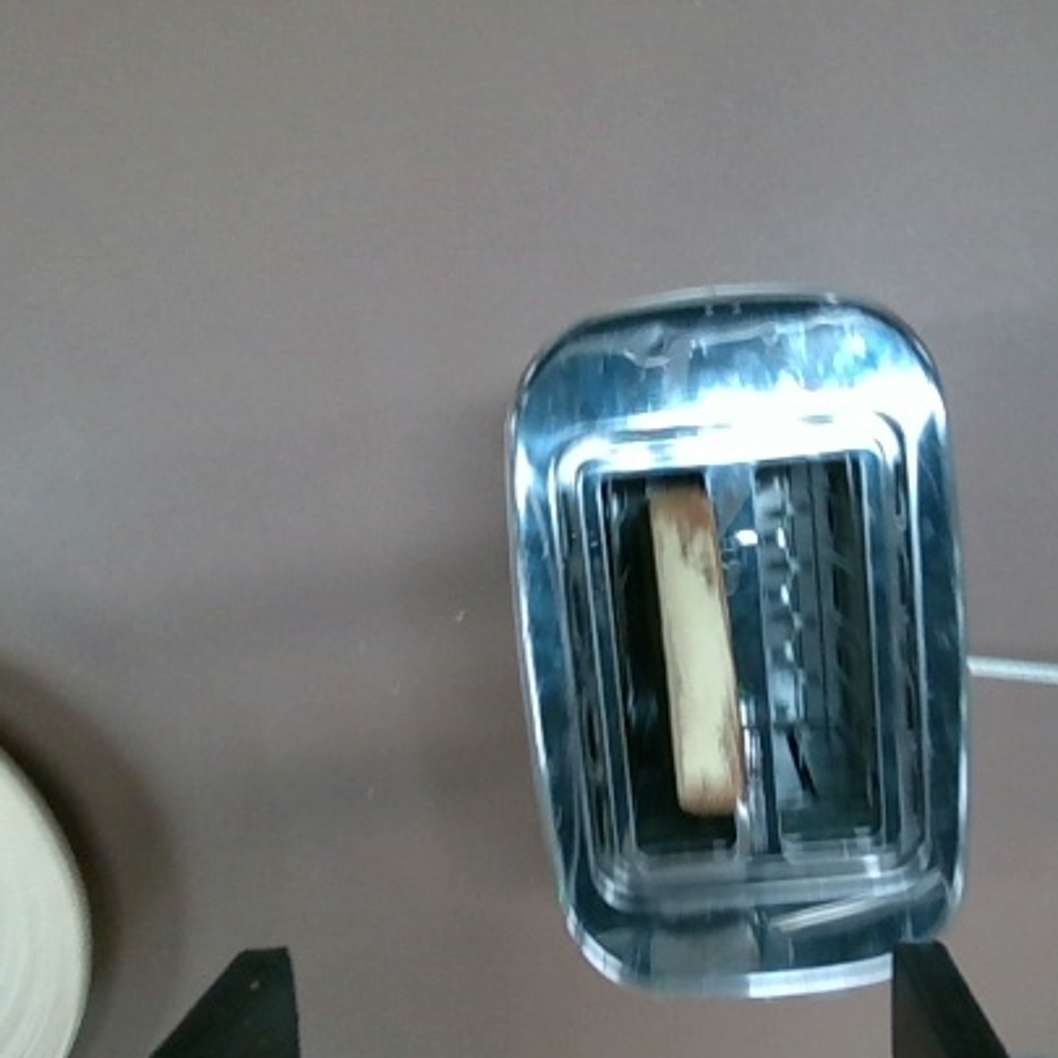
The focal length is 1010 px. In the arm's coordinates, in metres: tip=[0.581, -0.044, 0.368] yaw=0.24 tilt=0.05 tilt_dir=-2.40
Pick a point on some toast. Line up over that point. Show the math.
Toast: at (701, 649)
Going straight down, the gripper lands at: (649, 682)
Error right in the image: about 0.019 m
Error up in the image: about 0.021 m
Image right, in the arm's axes = (cos(yaw), sin(yaw)) = (cos(0.24), sin(0.24)) = (0.971, 0.238)
Image up, in the arm's axes = (-sin(yaw), cos(yaw)) = (-0.238, 0.971)
Move = error right * image right + error up * image up = 0.019 * (0.971, 0.238) + 0.021 * (-0.238, 0.971) = (0.013, 0.025) m
Target = tip + move = (0.581, -0.044) + (0.013, 0.025) = (0.594, -0.019) m
Length of the move = sqrt(0.013^2 + 0.025^2) = 0.028 m
Lined up before moving (within 0.02 m)? 0.028 >= 0.02, so no
